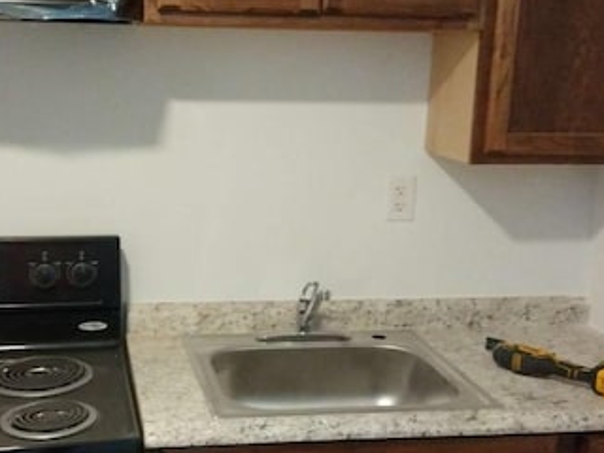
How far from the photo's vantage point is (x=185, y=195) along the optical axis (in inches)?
84.4

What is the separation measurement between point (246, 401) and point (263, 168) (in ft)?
1.91

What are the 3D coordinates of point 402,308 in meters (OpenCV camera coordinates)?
(0.27, 0.22, 2.31)

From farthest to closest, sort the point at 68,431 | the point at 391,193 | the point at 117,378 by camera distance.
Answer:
1. the point at 391,193
2. the point at 117,378
3. the point at 68,431

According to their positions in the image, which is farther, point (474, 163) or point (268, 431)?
point (474, 163)

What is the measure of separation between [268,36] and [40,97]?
1.88 ft

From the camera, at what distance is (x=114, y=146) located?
2.08m

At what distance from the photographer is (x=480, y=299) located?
2.36 meters

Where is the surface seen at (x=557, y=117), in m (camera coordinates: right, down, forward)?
(0.57, -0.24, 1.99)

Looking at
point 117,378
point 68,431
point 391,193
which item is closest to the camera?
point 68,431

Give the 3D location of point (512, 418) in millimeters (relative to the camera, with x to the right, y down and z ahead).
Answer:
(422, 387, 1761)

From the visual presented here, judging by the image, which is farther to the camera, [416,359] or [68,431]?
[416,359]

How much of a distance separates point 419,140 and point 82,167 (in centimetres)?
86

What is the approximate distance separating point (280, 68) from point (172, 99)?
278 millimetres

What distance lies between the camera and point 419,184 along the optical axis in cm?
228

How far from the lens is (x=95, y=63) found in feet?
6.70

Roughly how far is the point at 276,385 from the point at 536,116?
89 cm

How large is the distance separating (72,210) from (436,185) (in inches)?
37.1

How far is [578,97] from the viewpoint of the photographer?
78.5 inches

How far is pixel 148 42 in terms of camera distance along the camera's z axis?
2.06 meters

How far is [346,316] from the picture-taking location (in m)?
2.28

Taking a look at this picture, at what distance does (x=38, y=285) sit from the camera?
1992 millimetres

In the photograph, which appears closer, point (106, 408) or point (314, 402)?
point (106, 408)
